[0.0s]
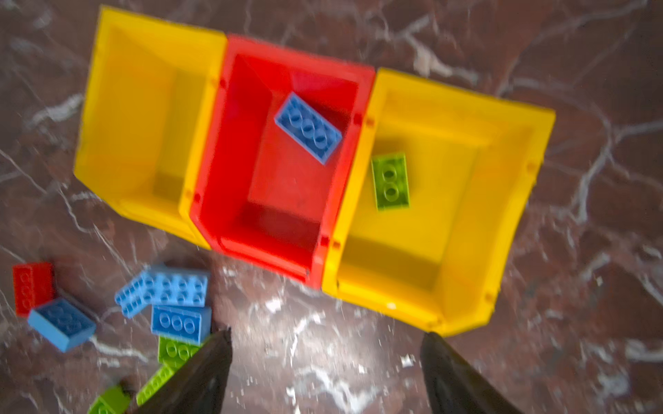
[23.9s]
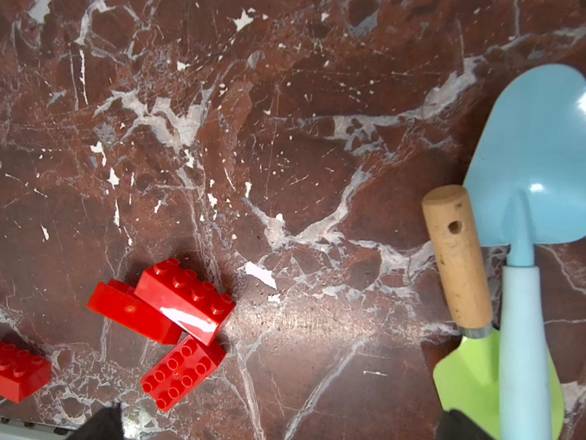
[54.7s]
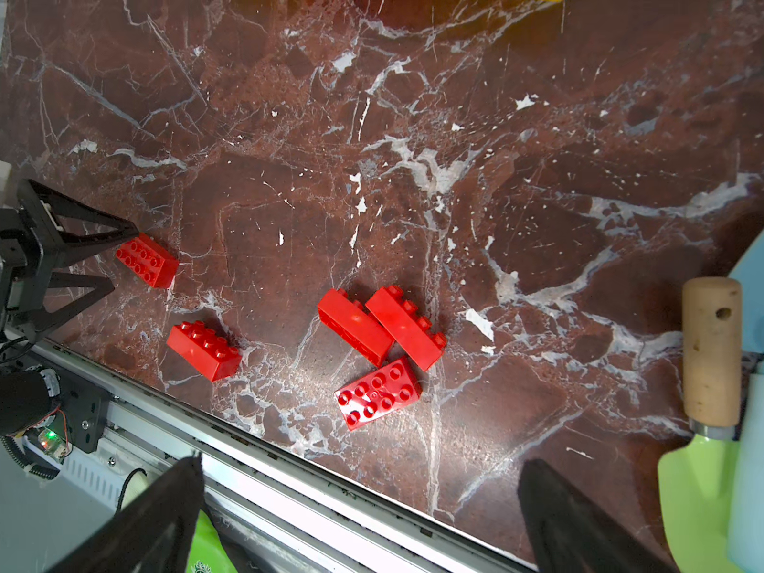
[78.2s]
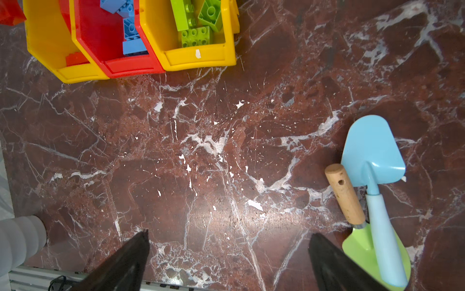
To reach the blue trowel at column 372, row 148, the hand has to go right.
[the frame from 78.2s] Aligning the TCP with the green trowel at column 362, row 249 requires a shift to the right.
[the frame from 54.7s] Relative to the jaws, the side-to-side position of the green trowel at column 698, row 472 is 0.212 meters right.
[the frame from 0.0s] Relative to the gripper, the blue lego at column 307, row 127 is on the left.
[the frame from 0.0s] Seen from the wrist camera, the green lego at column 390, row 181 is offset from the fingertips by 0.066 meters right.
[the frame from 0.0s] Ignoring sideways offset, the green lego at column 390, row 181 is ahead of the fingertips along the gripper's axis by 0.144 meters.
